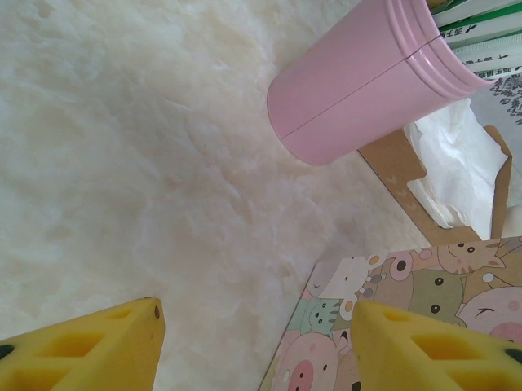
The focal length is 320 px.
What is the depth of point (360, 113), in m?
0.245
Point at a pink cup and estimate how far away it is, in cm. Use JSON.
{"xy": [383, 69], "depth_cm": 21.2}
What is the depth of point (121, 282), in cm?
20.5
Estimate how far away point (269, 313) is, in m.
0.257
